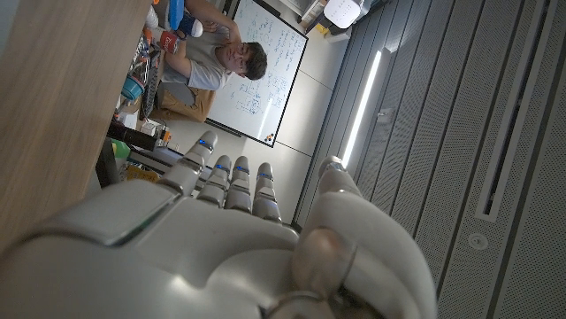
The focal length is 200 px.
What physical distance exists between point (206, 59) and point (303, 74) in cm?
152.6

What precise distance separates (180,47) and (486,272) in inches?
71.50

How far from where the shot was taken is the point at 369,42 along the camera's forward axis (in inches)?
88.00

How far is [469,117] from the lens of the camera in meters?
1.166

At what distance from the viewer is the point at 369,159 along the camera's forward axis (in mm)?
1758

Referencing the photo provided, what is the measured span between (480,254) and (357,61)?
2028mm

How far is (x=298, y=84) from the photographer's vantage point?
2415mm

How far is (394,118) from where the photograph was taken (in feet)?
5.363

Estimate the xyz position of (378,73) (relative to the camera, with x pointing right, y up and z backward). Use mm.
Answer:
(932, 778, -1831)

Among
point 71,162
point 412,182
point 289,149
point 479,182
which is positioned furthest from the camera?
point 289,149

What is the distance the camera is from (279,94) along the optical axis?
2.082 m

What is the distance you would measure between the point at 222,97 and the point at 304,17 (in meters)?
1.212

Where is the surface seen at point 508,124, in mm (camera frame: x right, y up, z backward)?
(1177, 188, -1008)

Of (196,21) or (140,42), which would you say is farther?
(196,21)

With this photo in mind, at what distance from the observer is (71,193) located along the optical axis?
34.9cm

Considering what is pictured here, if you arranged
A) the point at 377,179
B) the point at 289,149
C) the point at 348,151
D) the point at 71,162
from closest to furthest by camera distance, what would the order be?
the point at 71,162 < the point at 377,179 < the point at 348,151 < the point at 289,149

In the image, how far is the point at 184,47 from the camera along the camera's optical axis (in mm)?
1031

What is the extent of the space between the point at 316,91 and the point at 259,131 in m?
0.977

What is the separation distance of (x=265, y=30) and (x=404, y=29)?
1307mm

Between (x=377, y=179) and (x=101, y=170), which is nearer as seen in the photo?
(x=101, y=170)

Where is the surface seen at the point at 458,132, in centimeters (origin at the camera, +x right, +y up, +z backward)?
(109.1, 17.8, -119.2)

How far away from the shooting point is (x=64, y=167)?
0.309 m

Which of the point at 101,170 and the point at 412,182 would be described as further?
the point at 412,182
